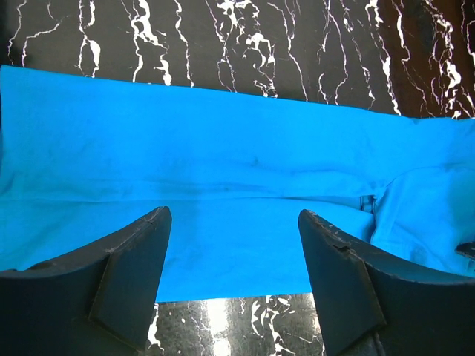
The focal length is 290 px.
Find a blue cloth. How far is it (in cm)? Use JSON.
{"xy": [99, 151], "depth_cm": 27.7}
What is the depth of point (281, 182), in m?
0.326
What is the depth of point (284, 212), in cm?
32.4
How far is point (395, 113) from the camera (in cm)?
39.4
